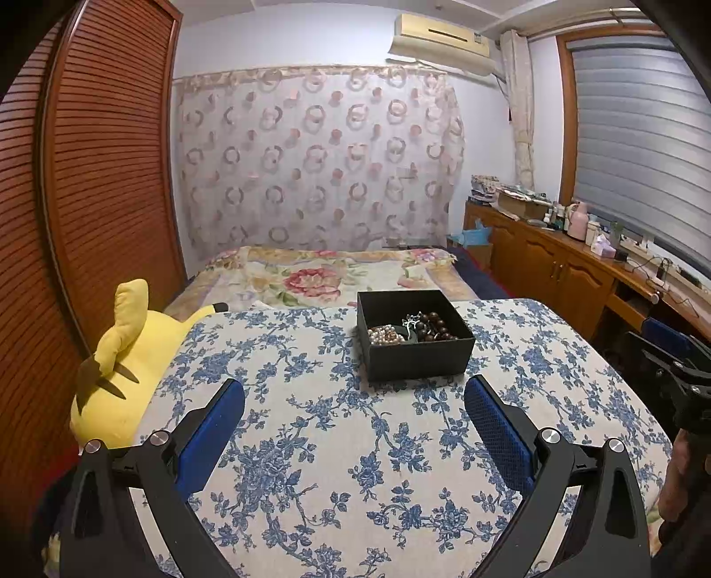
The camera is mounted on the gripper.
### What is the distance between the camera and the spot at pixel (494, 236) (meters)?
approximately 1.833 m

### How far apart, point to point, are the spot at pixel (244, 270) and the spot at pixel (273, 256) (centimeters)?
approximately 22.5 cm

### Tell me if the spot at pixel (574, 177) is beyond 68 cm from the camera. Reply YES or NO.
YES

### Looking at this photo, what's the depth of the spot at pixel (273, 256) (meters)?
approximately 1.392 m

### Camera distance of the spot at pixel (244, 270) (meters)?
approximately 1.209 m

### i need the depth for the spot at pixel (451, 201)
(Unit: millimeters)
approximately 2162 mm

